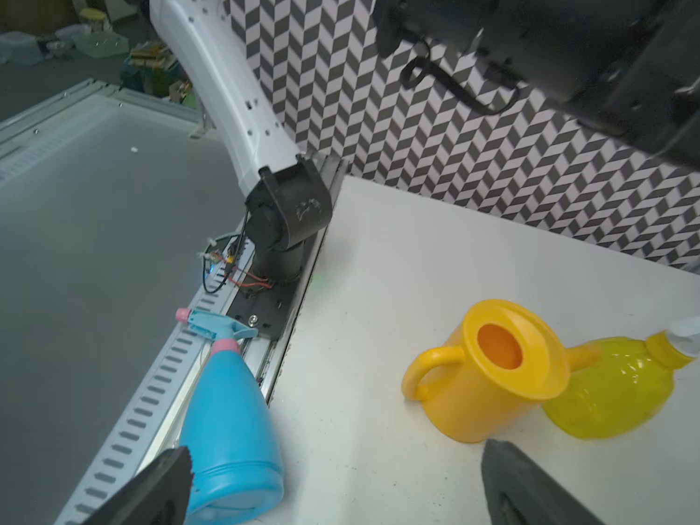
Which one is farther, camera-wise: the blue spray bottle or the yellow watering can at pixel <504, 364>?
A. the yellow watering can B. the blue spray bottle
A
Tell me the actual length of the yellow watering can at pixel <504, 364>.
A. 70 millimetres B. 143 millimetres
B
